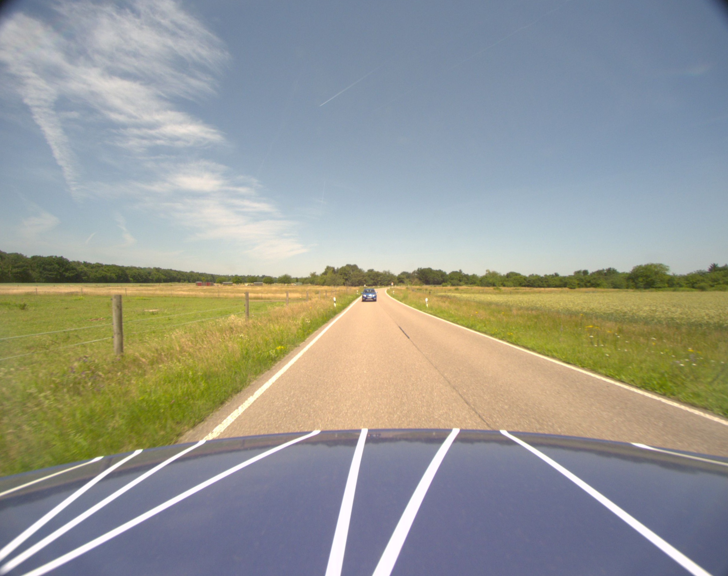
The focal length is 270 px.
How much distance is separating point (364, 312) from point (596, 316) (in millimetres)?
12897

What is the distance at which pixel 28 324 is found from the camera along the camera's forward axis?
1140 cm

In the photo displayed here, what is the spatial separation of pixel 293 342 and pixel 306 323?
7.13 ft

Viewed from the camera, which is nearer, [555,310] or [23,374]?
[23,374]

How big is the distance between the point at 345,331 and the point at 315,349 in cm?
301

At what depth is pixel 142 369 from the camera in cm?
501

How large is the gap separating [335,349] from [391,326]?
491 cm

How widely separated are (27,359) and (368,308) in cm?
1843

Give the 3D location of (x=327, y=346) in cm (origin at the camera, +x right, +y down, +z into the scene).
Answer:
(-109, 175, 812)

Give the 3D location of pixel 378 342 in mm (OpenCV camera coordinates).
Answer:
(446, 1719, 8476)

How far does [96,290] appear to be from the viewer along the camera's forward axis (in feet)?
134

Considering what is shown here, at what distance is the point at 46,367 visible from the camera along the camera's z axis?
5.46 m

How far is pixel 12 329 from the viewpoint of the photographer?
1006cm

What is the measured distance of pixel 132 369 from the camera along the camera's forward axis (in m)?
4.79

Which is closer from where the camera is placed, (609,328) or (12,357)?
(12,357)

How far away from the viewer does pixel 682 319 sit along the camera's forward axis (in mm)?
9792

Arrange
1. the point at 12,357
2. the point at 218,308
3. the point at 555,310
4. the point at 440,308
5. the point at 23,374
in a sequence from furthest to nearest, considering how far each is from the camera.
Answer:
the point at 218,308 → the point at 440,308 → the point at 555,310 → the point at 12,357 → the point at 23,374

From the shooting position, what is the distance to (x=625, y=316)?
461 inches

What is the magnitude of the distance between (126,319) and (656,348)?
20458 millimetres

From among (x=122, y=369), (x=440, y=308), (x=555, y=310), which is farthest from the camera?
(x=440, y=308)

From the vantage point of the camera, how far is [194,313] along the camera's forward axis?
1704cm

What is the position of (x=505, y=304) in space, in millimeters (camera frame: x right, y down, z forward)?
(11233, 1297, 21419)

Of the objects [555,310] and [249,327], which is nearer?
[249,327]
